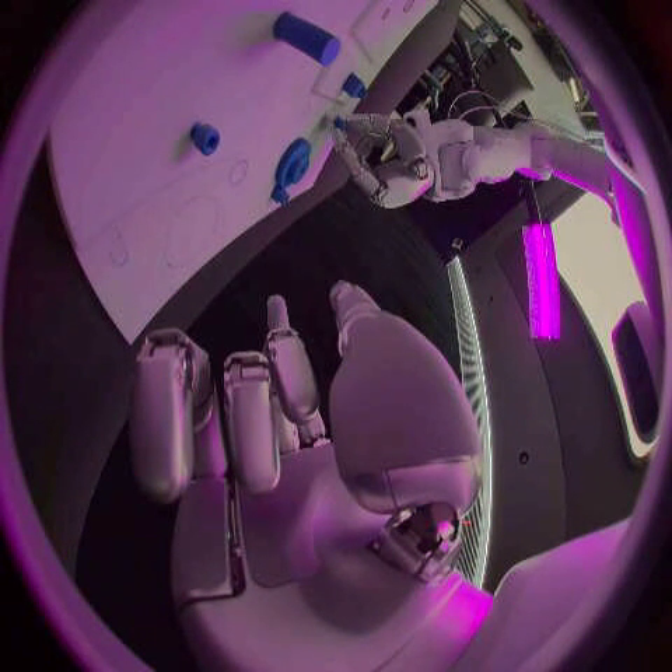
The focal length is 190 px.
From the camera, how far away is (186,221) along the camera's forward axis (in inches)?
4.72

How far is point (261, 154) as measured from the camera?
15.1cm

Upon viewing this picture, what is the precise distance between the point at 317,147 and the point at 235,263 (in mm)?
205

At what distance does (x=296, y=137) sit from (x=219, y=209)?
0.387ft

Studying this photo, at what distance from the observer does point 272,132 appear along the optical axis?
13.8 cm

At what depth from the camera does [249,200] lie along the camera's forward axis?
194mm

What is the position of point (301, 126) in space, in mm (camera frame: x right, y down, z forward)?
(-36, -198, 170)

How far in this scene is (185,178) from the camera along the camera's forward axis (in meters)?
0.091

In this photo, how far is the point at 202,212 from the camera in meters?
0.131

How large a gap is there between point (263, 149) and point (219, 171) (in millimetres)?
57

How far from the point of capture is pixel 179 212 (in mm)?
106

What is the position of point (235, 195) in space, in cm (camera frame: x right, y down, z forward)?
(-10.0, -11.7, 16.1)

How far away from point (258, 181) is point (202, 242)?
0.280ft

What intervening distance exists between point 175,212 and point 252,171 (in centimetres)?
9.2

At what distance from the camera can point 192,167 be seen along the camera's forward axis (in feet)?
0.294

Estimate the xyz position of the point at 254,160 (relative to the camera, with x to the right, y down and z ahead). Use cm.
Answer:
(-7.8, -14.0, 14.8)

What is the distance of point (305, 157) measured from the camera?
0.678 feet
